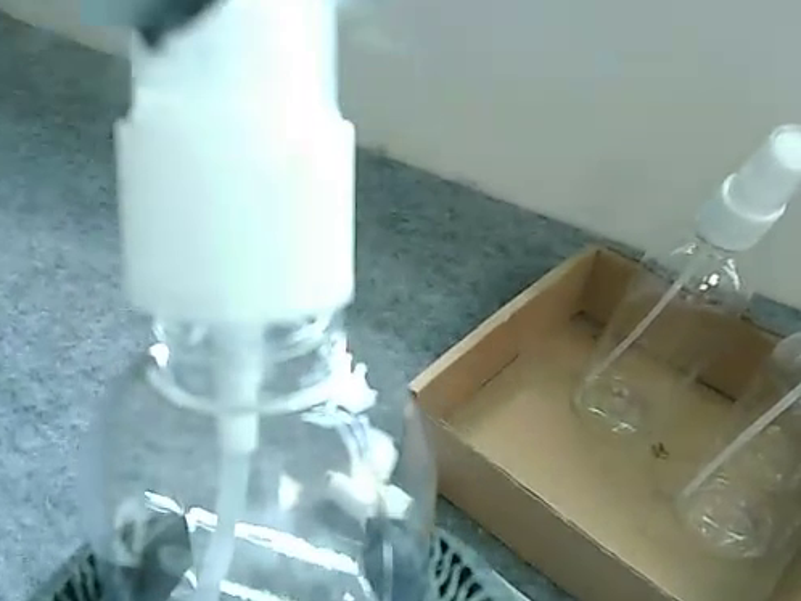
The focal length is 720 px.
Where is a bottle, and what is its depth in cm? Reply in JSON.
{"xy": [660, 338], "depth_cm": 30.5}
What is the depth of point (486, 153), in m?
0.451
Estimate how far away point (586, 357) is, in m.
0.362
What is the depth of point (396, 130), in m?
0.476
